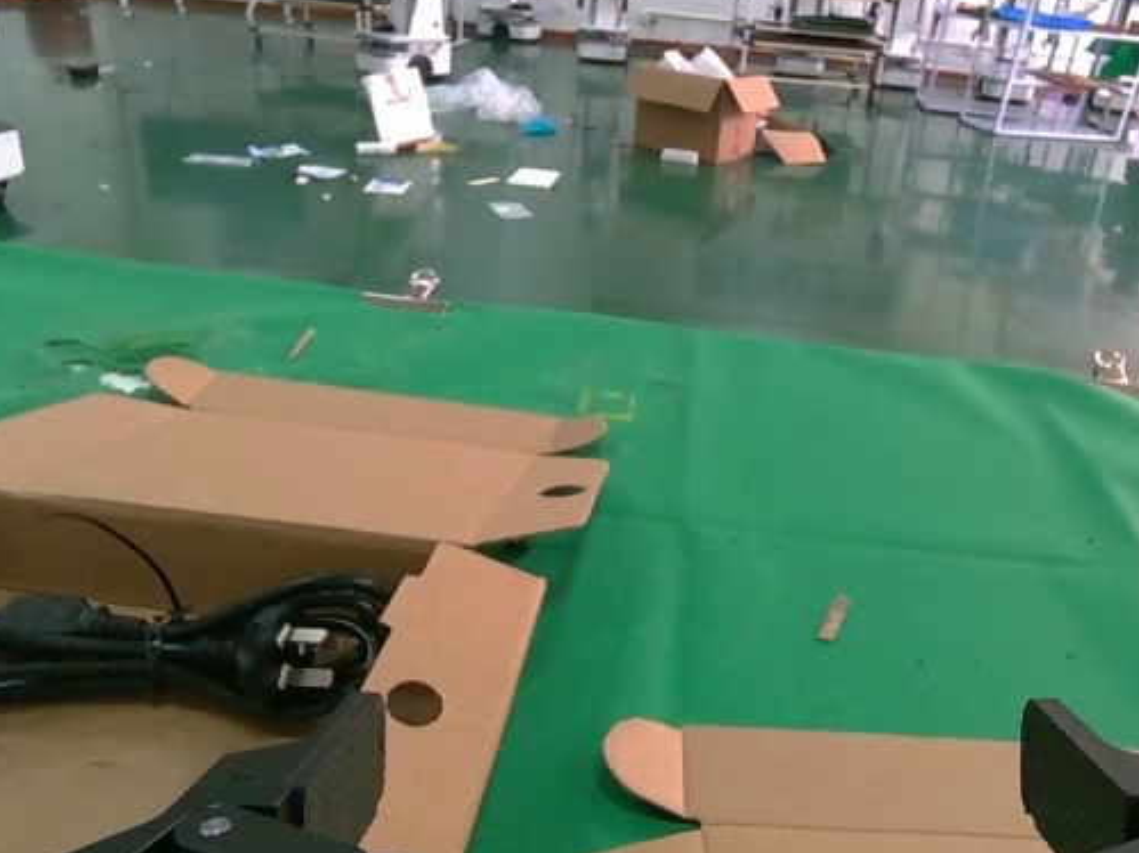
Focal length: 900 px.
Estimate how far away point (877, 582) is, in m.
0.477
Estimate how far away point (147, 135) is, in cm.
386.8
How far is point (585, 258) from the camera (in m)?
3.187
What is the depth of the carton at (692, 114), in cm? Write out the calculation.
Real size ≈ 57.4 cm
Endpoints: (638, 108), (756, 123)
Size in pixels = √((756 - 638)² + (123 - 108)²) = 119 px
Depth = focal length · real size / size in pixels = 900 · 57.4 / 119 = 434.1 cm
